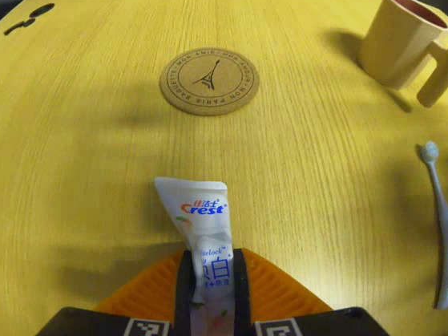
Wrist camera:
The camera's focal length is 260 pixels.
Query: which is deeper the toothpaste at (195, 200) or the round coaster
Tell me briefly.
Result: The round coaster lies farther out.
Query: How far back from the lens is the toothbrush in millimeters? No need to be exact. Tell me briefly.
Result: The camera is 184 mm from the toothbrush.
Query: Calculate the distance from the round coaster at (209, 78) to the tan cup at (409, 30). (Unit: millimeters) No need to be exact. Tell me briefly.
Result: Straight line: 204 mm.
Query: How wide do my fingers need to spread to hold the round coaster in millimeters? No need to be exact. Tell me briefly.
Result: Close to 93 mm.
